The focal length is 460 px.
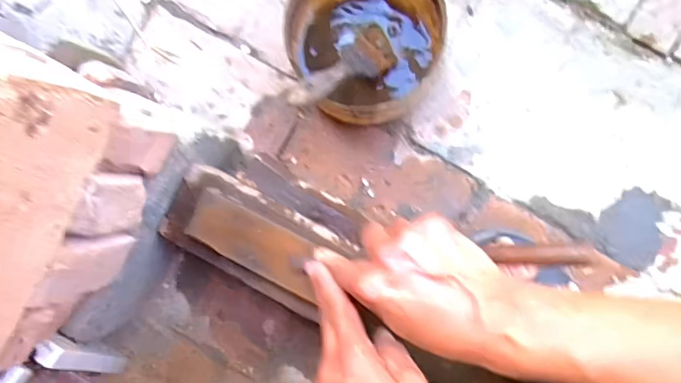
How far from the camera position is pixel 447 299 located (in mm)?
313

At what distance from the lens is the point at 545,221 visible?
543 mm

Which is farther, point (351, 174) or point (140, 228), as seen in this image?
point (351, 174)

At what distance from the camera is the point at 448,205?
551 millimetres

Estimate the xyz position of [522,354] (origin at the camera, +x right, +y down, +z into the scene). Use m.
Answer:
(0.115, 0.103, 0.293)

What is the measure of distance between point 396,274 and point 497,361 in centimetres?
8.5

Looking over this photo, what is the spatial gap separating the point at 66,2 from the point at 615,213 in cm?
71.6

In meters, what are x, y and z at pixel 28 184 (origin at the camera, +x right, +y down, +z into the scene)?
(-0.191, -0.005, 0.284)

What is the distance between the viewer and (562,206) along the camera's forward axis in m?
0.54

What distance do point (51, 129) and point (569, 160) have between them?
0.51 metres

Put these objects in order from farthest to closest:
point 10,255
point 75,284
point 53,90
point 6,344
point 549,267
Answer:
1. point 549,267
2. point 75,284
3. point 6,344
4. point 10,255
5. point 53,90

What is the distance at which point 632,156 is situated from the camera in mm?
531

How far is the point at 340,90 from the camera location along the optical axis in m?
0.54

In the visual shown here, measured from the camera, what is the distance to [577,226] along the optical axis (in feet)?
1.77

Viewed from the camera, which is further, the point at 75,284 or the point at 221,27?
the point at 221,27

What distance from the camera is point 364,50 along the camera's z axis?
495 millimetres

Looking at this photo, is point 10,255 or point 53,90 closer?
point 53,90

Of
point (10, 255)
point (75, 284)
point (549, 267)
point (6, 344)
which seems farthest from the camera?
point (549, 267)

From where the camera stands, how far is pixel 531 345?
29.2 centimetres

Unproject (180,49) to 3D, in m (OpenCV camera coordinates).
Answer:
(-0.198, -0.175, 0.573)

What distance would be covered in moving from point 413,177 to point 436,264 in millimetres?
242

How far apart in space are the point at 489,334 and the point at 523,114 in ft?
1.05

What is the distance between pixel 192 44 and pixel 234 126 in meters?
0.11
